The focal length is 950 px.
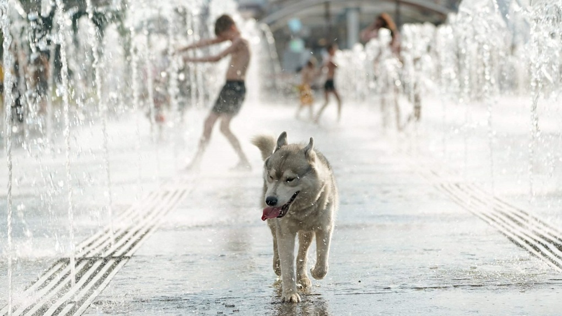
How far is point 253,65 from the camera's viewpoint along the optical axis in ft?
119

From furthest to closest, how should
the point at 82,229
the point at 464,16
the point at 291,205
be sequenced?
the point at 464,16 → the point at 82,229 → the point at 291,205

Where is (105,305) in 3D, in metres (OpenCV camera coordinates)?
(-1.06, 0.89, 5.75)

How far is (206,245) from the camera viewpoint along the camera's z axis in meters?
7.76

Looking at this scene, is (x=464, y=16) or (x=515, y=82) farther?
(x=515, y=82)

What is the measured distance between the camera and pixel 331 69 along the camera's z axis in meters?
22.6

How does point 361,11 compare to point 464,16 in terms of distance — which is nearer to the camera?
point 464,16

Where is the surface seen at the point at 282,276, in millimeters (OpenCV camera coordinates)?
(8, 716, 5773)

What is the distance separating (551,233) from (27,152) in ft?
39.9

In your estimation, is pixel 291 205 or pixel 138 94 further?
pixel 138 94

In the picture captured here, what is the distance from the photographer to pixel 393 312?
5.42 m

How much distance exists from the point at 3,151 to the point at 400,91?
8997mm

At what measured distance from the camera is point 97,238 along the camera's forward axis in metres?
8.26

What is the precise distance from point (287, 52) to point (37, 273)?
2143 inches

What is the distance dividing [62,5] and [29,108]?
56.3 ft

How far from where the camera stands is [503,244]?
7.51 m

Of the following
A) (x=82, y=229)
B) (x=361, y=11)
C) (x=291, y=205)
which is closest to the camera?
(x=291, y=205)

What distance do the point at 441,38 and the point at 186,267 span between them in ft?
80.1

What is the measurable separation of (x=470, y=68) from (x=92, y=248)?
1263 inches

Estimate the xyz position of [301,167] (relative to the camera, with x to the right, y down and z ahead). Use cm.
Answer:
(12, 6, 570)

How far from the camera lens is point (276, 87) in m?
50.9

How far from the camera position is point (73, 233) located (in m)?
7.74

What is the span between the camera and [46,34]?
103ft
